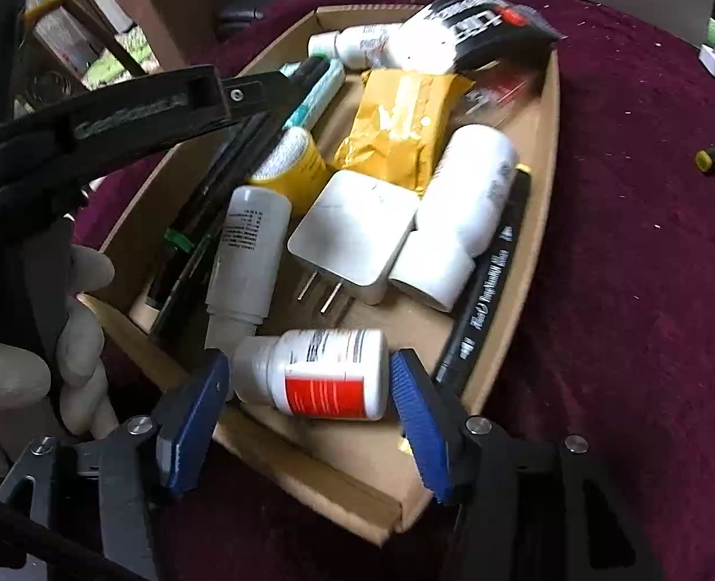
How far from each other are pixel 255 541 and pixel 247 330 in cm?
9.9

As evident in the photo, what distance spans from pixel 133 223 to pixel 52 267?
0.354 feet

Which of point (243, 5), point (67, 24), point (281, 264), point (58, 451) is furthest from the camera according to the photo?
point (67, 24)

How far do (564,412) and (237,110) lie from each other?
0.177 meters

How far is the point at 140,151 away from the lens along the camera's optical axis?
0.074 meters

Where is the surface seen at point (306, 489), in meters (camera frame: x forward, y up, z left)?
(0.102, -0.066, 0.015)

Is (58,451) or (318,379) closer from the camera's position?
(58,451)

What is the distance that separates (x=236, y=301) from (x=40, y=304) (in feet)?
0.262

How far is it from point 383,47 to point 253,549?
0.287 metres

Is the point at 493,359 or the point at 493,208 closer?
the point at 493,359

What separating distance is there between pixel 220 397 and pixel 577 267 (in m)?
0.162

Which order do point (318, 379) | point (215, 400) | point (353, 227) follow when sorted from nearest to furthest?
point (215, 400) < point (318, 379) < point (353, 227)

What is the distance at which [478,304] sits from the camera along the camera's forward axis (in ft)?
0.433

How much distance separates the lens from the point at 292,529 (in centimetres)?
12.5

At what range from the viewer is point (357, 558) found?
0.380 ft

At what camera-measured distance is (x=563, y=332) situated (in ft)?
0.448

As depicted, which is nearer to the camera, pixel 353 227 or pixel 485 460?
pixel 485 460

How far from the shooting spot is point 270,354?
12.6 centimetres

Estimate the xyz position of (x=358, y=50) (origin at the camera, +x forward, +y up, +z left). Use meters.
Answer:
(0.200, 0.162, -0.006)

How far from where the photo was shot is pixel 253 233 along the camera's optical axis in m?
0.144

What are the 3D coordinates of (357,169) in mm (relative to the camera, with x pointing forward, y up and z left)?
(163, 58, -1)

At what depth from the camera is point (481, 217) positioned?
0.127 m

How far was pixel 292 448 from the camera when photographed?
135 mm
